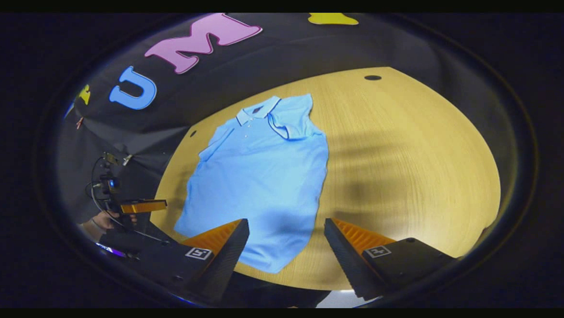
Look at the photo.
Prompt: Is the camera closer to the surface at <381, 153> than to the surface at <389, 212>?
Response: no

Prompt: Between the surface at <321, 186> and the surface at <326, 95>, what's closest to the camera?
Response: the surface at <321, 186>

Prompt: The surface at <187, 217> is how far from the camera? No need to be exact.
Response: about 0.33 m

